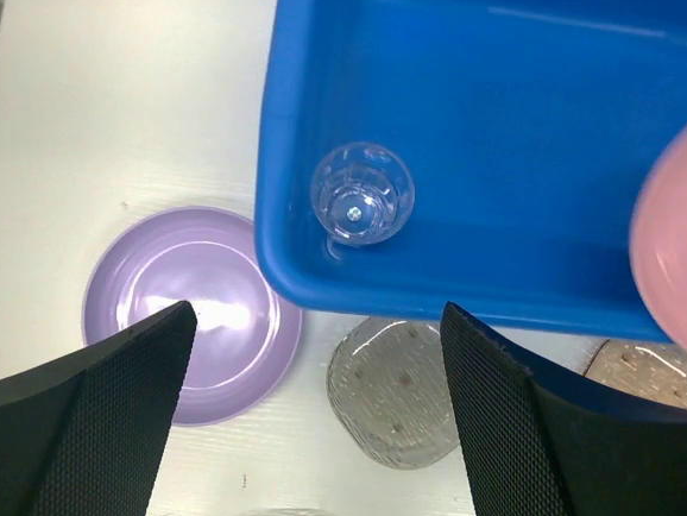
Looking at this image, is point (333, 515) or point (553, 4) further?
point (553, 4)

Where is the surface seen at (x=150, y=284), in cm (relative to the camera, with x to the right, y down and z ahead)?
(-18.3, 2.5, 43.8)

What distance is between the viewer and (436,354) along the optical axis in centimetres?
45.1

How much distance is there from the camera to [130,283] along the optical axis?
433 millimetres

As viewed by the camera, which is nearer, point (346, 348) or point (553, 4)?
point (346, 348)

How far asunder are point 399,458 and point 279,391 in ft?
0.423

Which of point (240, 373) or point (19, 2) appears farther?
point (19, 2)

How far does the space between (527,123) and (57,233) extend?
1.587 feet

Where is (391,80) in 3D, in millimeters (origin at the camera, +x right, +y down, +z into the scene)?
(49, -183, 482)

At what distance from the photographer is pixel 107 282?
0.425 metres

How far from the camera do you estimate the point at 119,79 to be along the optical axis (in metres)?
0.466

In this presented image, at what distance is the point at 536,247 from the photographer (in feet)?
1.548

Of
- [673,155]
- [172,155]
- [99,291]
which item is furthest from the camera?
[172,155]

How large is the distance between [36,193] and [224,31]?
9.78 inches

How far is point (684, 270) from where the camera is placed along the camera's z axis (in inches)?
11.66

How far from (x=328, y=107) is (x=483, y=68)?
0.169 meters

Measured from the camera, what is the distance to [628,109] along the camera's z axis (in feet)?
1.627

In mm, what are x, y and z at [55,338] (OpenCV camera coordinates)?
(-272, 76, 431)

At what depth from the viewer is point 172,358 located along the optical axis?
128mm

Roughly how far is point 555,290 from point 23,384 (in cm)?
47.1

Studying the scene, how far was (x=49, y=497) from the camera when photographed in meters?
0.073

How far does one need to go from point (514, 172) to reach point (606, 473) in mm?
458

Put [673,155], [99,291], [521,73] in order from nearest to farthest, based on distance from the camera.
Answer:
[673,155] < [99,291] < [521,73]
